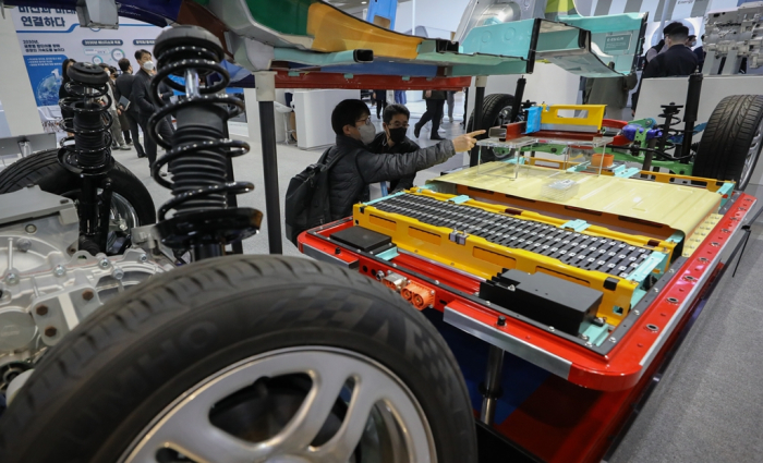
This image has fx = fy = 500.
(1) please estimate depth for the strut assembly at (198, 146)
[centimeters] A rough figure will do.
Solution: roughly 97 cm
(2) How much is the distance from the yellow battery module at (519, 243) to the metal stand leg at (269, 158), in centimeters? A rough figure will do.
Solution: roughly 101 cm
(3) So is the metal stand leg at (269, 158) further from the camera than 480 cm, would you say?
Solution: no
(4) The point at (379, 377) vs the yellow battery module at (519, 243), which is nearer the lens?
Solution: the point at (379, 377)
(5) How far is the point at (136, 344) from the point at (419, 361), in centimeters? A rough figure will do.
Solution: roughly 47 cm
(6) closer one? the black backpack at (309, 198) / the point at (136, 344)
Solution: the point at (136, 344)
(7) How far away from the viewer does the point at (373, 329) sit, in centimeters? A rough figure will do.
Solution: roughly 87 cm
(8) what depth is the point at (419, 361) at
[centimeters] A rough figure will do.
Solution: roughly 92 cm
